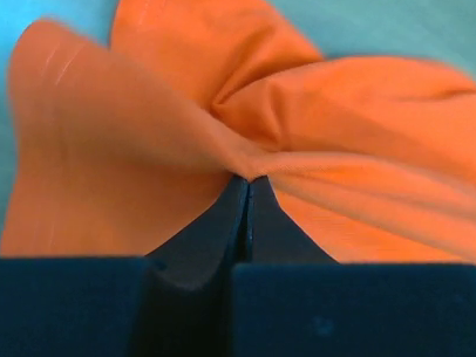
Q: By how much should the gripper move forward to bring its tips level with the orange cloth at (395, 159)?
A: 7.3 centimeters.
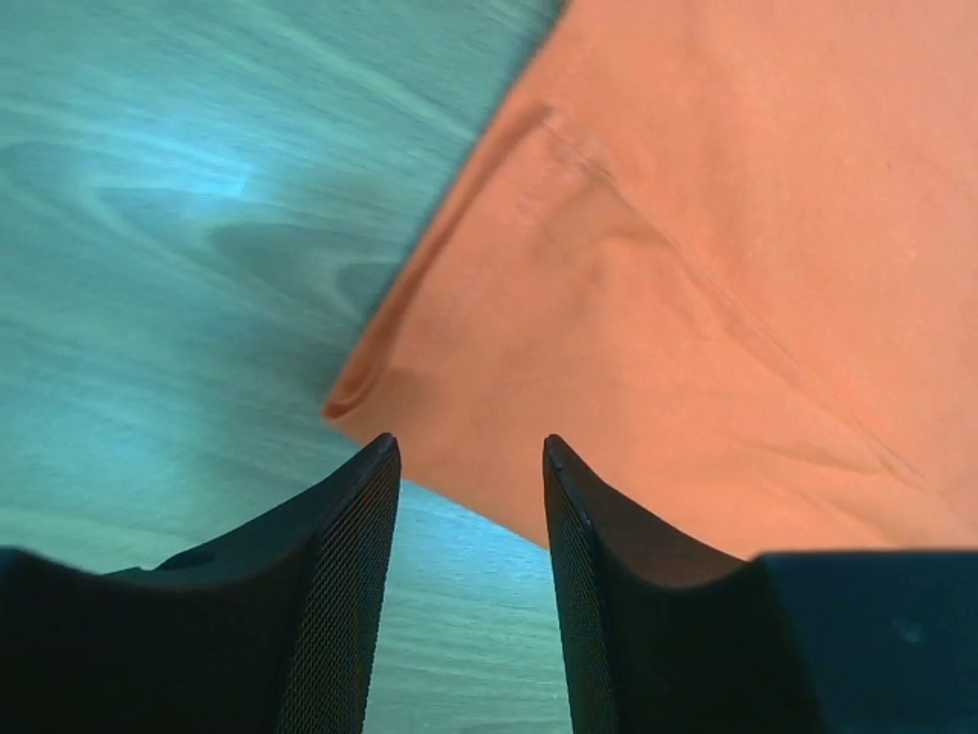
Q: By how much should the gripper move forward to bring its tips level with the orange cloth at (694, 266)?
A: 8.4 centimeters.
